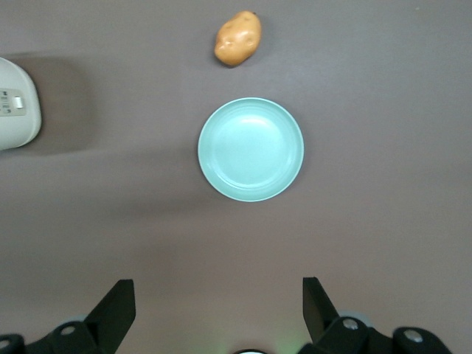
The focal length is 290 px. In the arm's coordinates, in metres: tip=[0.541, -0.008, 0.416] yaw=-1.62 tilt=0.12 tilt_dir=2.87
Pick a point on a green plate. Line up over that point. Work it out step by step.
Green plate: pixel (251, 139)
Where the gripper would land: (240, 154)
Offset right in the picture ~ 0.022 m
Offset up in the picture ~ 0.027 m
Picture right, in the arm's axes = (cos(yaw), sin(yaw)) = (cos(-1.62), sin(-1.62)) = (-0.049, -0.999)
Picture up, in the arm's axes = (-sin(yaw), cos(yaw)) = (0.999, -0.049)
Move = offset right * picture right + offset up * picture up = 0.022 * (-0.049, -0.999) + 0.027 * (0.999, -0.049) = (0.026, -0.023) m
Goal = tip + move = (0.541, -0.008) + (0.026, -0.023) = (0.567, -0.031) m
Distance to move = sqrt(0.026**2 + (-0.023)**2) = 0.035 m
Lined up already (within 0.02 m)? 0.035 >= 0.02, so no
